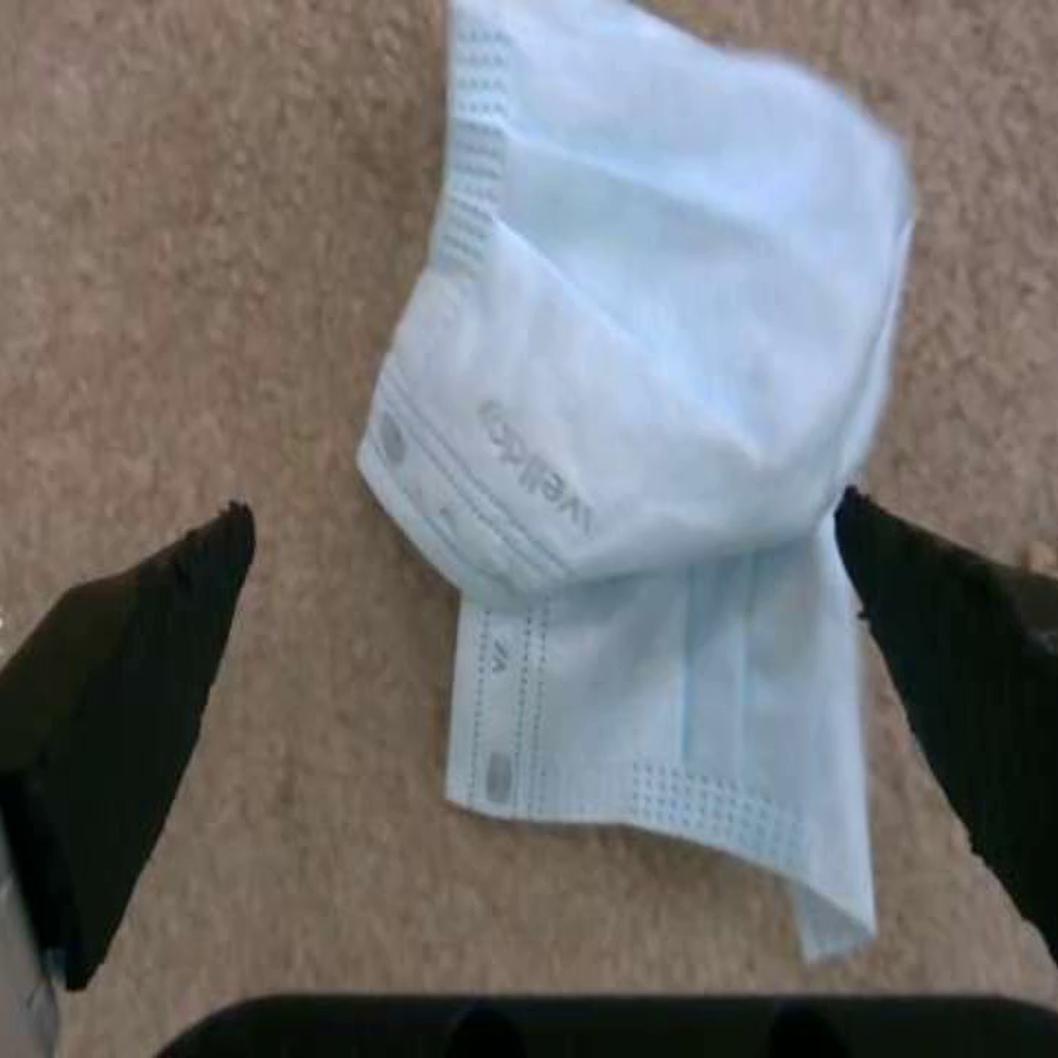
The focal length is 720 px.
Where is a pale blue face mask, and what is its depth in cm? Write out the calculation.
Pixel: (710, 215)
Edge pixels: (360, 459), (843, 485)
Size in pixels = sqrt((843 - 360)^2 + (485 - 459)^2) = 484 px
True size ≈ 9.2 cm
Distance = focal length * true size / size in pixels = 720 * 9.2 / 484 = 13.7 cm
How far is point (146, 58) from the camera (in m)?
0.148
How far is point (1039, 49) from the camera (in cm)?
15.5
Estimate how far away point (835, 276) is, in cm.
13.2
